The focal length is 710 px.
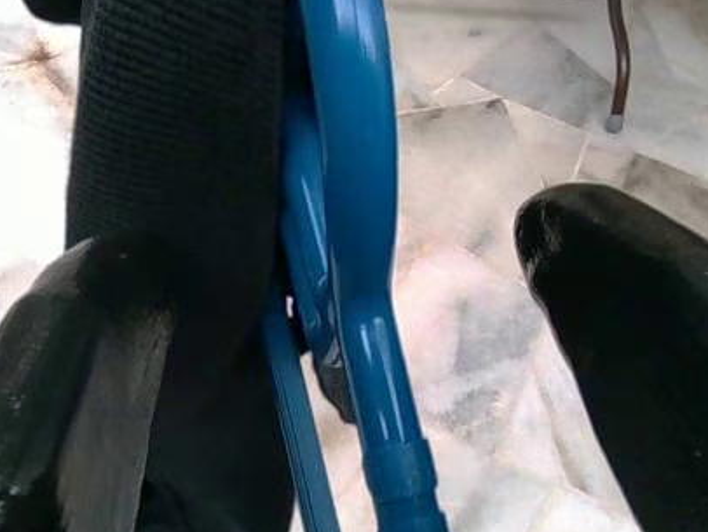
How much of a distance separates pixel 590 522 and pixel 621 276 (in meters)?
0.947

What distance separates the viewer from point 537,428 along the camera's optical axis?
963 mm

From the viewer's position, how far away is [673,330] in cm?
7.2

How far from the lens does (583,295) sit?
89 mm

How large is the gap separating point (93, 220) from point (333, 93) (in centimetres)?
5.1

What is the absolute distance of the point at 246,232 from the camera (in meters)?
0.097

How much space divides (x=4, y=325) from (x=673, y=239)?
0.072 metres

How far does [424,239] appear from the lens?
3.444 feet

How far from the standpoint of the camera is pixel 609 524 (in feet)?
3.047

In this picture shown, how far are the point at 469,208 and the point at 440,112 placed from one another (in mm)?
182

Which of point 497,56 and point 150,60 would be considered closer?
point 150,60

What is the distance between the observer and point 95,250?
79 mm

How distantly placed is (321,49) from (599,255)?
4.1 centimetres

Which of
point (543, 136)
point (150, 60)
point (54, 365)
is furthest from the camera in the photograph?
point (543, 136)

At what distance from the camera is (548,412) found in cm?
97.8

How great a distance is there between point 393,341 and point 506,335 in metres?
0.958

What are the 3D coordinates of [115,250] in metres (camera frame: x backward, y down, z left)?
(-0.080, -0.002, 0.028)

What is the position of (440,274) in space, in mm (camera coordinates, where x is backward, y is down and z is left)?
(-1030, 13, -123)

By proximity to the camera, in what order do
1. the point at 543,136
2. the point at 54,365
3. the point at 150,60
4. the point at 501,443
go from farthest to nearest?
the point at 543,136 → the point at 501,443 → the point at 150,60 → the point at 54,365

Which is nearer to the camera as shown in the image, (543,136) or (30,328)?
(30,328)

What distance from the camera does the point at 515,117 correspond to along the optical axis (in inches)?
47.70

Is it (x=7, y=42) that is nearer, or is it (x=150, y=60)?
(x=150, y=60)

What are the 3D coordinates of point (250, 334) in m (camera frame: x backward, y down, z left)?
(-0.118, 0.012, 0.018)
